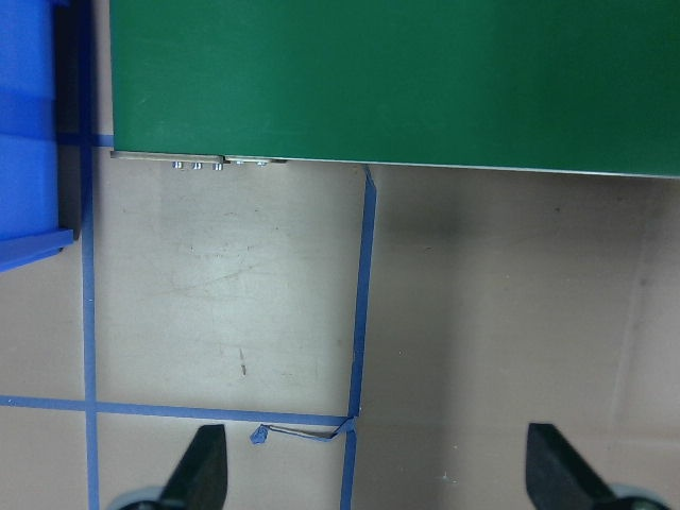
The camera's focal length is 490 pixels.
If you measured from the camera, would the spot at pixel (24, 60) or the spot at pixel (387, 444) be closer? spot at pixel (24, 60)
